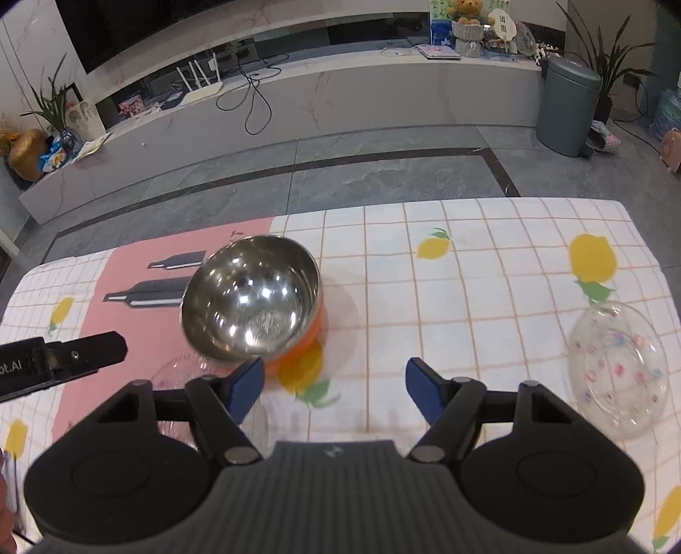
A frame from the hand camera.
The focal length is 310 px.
Query: the camera and the spot at (381, 48) less than 51 centimetres apart? Yes or no?
Result: no
Query: I want to know how far the spot at (196, 59) is from the camera. No need to be exact. Write numbers in words.
Result: one hundred ten centimetres
Query: What is the depth value of the spot at (331, 179)? No need to be exact. Write numbers in words.
Result: one hundred nine centimetres
Query: Roughly how much farther back than the spot at (399, 416) is the spot at (426, 129)? No need to be exact. Write numbers in words.
Result: ninety-six centimetres
Query: Tell me if the spot at (163, 162) is nearer to the camera than 50 centimetres. Yes or no?
Result: no
Query: Looking at this photo, what's the depth of the spot at (331, 85)? No need to be exact. Write numbers in words.
Result: one hundred eight centimetres
Query: How long would a straight line from the spot at (163, 162) to the spot at (381, 48) be? No need to be exact. Write numbers in words.
Result: one hundred sixteen centimetres
